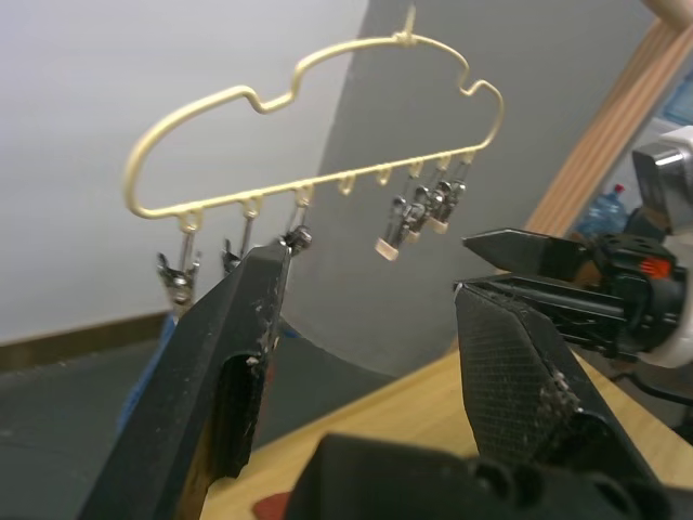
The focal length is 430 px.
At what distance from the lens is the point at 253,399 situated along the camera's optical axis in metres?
0.07

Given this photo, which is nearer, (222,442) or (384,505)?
(384,505)

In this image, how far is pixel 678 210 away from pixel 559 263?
0.07 metres

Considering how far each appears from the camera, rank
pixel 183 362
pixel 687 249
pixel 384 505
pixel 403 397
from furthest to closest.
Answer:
1. pixel 403 397
2. pixel 687 249
3. pixel 183 362
4. pixel 384 505

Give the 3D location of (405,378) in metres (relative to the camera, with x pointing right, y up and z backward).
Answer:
(0.068, -0.132, -0.481)

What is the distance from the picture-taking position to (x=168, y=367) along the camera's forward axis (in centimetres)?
6.2

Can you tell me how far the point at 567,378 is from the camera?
6.5cm

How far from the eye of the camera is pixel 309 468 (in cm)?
4.7

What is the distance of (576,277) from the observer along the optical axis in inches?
9.63

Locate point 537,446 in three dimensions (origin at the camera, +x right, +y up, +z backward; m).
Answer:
(0.030, -0.029, -0.065)

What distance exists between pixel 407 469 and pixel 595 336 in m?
0.21

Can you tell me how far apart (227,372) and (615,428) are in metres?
0.06

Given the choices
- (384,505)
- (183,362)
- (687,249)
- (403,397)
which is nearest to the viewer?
(384,505)

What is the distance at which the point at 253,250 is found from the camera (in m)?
0.09

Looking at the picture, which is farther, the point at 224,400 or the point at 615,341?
the point at 615,341

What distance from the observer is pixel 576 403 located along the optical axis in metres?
0.06

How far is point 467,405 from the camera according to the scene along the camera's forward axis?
3.69 inches

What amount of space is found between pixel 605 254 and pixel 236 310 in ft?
0.72

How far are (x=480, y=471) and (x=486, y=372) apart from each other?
0.04m

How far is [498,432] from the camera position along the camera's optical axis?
0.08m

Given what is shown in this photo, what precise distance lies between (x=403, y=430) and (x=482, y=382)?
0.37 meters

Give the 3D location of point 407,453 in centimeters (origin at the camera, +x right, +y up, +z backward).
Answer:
(0.7, -2.0, -4.5)
